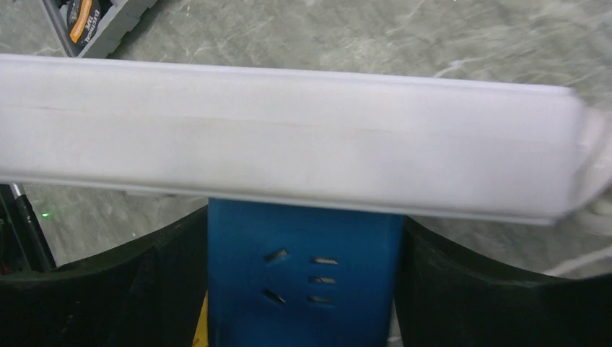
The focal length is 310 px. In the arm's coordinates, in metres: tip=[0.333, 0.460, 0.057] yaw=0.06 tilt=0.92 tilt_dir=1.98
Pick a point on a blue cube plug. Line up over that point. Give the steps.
Blue cube plug: at (303, 275)
Spot straight below the gripper: (331, 202)
Error right in the image ~ 0.026 m (as if seen from straight overhead; perspective puts the point's pixel left of the landing spot)
Error up in the image ~ -0.010 m
Image right, in the arm's axes = (cos(yaw), sin(yaw)) = (cos(0.06), sin(0.06)) = (0.998, 0.060)
Image up, in the arm's axes = (-sin(yaw), cos(yaw)) = (-0.060, 0.998)
Move = error right * image right + error up * image up = 0.026 * (0.998, 0.060) + (-0.010) * (-0.060, 0.998) = (0.027, -0.008) m
Target = tip + move = (0.333, 0.460) + (0.027, -0.008) = (0.360, 0.452) m
Distance to move = sqrt(0.027**2 + (-0.008)**2) = 0.028 m
Lined up before the move (within 0.02 m)? 0.028 >= 0.02, so no
